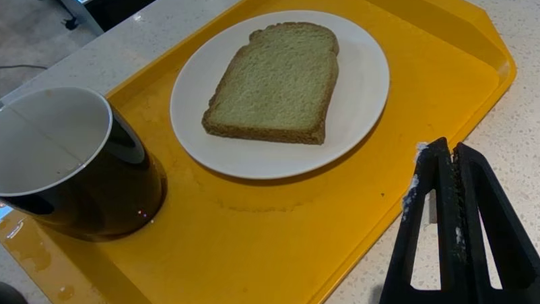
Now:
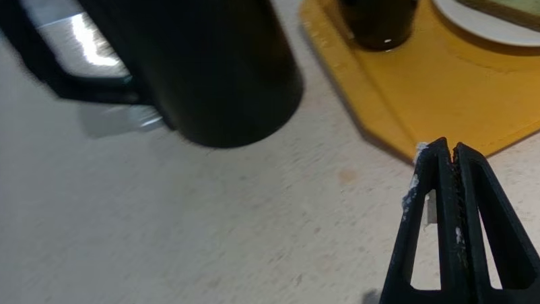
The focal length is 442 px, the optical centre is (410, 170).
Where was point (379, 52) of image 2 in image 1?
[129, 236]
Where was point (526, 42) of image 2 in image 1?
[305, 166]
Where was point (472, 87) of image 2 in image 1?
[253, 247]
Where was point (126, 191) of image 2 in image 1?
out of view
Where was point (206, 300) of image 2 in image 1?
out of view
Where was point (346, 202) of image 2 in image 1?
out of view
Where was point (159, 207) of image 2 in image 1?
out of view
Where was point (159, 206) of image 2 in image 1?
out of view
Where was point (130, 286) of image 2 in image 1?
out of view
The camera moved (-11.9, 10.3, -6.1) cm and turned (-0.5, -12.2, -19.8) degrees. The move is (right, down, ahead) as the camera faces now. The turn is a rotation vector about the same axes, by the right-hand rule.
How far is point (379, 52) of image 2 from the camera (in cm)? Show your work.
In image 1: (129, 236)
Lens distortion: small
Corrected for the turn = (129, 236) rotated by (0.5, 12.2, 19.8) degrees = (241, 152)
Shift in x = 241 - 379 = -138 px
Pixels from centre = 241 - 410 = -169 px
Depth = (focal length * move right - pixels from centre * move ahead) / shift = (442 * (-11.9) - (-169) * (-6.1)) / (-138) = (-5259.8 - 1030.9) / (-138) = -6290.7 / (-138) = 45.6 cm
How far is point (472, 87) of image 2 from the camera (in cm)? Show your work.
In image 1: (253, 247)
Lens distortion: small
Corrected for the turn = (253, 247) rotated by (0.5, 12.2, 19.8) degrees = (336, 200)
Shift in x = 336 - 472 = -136 px
Pixels from centre = 336 - 410 = -74 px
Depth = (focal length * move right - pixels from centre * move ahead) / shift = (442 * (-11.9) - (-74) * (-6.1)) / (-136) = (-5259.8 - 451.4) / (-136) = -5711.2 / (-136) = 42.0 cm
